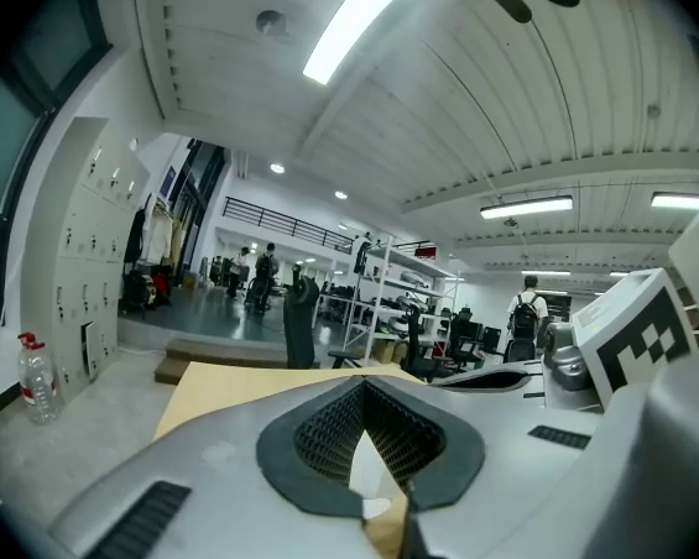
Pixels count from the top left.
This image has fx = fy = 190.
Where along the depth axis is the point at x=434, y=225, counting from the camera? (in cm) Roughly 350.6 centimetres from the viewpoint.
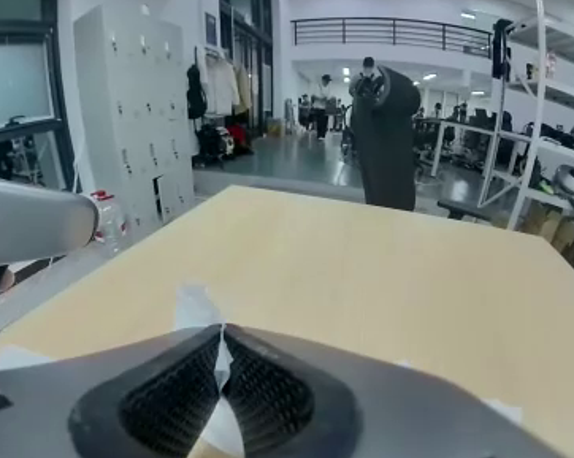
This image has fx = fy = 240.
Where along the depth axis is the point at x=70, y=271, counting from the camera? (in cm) Roughly 126.0 centimetres from the viewpoint.
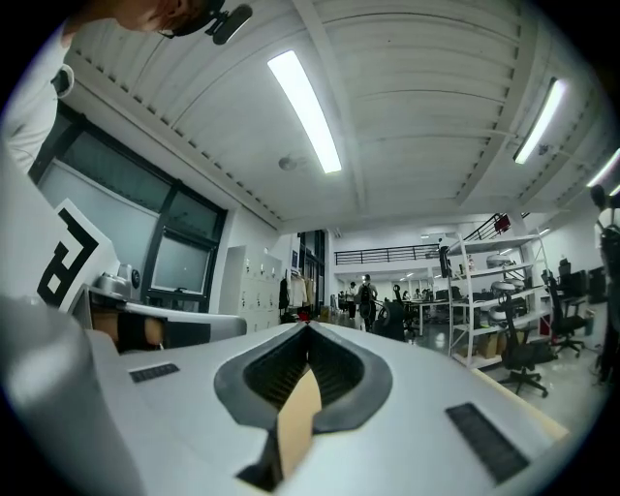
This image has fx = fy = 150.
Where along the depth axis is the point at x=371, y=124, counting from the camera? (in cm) Roughly 114.7 centimetres from the viewpoint.
